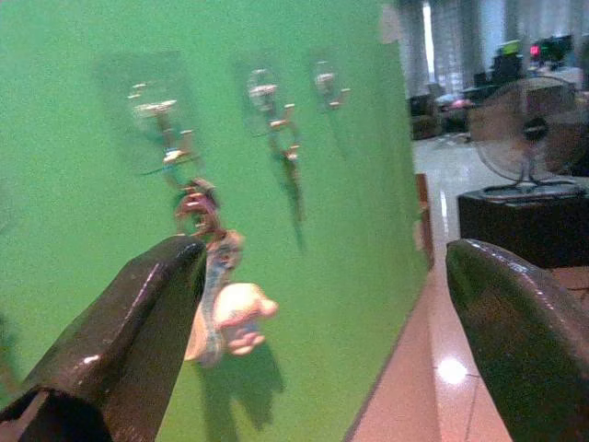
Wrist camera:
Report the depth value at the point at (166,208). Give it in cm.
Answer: about 19.4 cm
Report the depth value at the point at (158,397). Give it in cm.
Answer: about 7.4 cm
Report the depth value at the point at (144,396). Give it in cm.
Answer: about 6.8 cm
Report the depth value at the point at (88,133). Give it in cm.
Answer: about 16.4 cm
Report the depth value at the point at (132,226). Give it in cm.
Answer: about 18.0 cm
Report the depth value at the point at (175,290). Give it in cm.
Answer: about 7.7 cm
